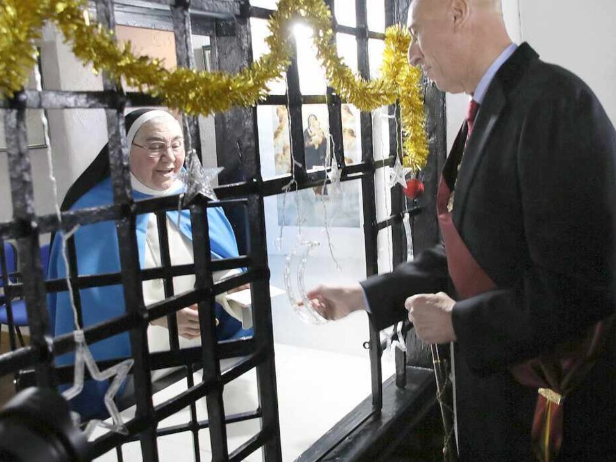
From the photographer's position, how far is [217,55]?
4.61 ft

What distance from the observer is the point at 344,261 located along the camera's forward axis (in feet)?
8.95

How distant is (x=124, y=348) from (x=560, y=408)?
1.20 m

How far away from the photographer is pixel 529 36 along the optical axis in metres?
2.53

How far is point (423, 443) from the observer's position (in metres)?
2.11

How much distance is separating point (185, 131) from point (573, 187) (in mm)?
689

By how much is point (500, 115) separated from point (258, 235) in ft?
1.82

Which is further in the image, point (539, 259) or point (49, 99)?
point (539, 259)

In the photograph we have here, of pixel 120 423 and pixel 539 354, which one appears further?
pixel 539 354

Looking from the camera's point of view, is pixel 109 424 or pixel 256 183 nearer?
pixel 109 424

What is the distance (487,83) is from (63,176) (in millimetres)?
2112

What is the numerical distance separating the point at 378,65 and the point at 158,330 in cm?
113

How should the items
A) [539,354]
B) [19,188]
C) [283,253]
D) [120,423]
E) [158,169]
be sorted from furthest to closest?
[283,253] → [158,169] → [539,354] → [120,423] → [19,188]

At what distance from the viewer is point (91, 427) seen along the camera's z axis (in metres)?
0.93

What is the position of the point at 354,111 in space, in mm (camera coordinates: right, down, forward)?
(198, -505, 2512)

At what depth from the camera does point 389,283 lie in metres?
1.48

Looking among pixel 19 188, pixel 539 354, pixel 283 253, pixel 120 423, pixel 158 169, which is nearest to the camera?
pixel 19 188

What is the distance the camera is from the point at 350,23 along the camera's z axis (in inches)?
82.8

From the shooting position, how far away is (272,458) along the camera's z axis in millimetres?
1384

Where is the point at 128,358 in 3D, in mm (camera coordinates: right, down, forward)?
(-322, 229, 1066)

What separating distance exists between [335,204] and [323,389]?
2.89 feet

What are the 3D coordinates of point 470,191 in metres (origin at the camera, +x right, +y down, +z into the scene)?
(0.32, -0.08, 1.18)

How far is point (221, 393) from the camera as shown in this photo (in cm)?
120
